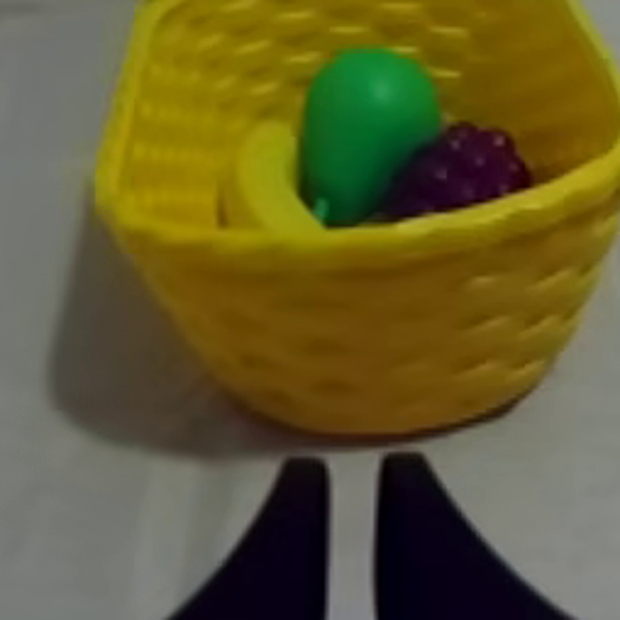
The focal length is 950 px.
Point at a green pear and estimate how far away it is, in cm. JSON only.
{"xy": [364, 128], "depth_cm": 40.5}
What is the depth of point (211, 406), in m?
0.358
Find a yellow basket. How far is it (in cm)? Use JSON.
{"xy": [364, 311], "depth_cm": 27.5}
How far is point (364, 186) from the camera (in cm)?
41.1
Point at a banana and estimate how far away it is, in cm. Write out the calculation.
Position in the image: (262, 184)
Edges: (219, 197), (297, 175)
Size in the image = √((297 − 219)² + (197 − 175)²) = 81 px
Real size ≈ 3.5 cm
Distance = focal length × real size / size in the image = 950 × 3.5 / 81 = 41.0 cm
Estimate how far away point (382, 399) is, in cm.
31.0
